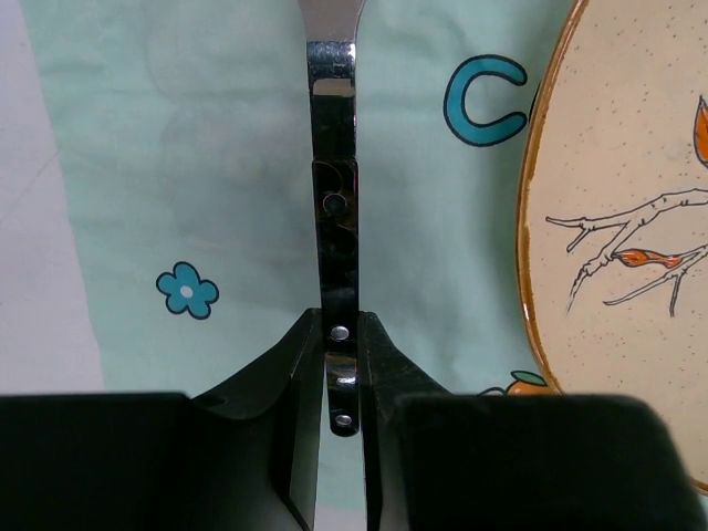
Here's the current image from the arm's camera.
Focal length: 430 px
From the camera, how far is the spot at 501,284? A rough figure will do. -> 6 in.
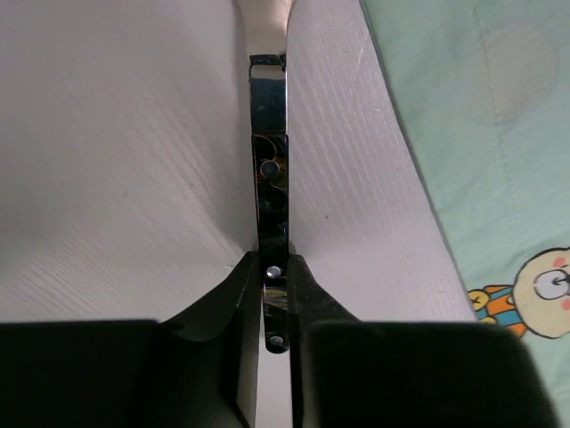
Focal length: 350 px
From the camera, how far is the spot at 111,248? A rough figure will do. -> 6 in.
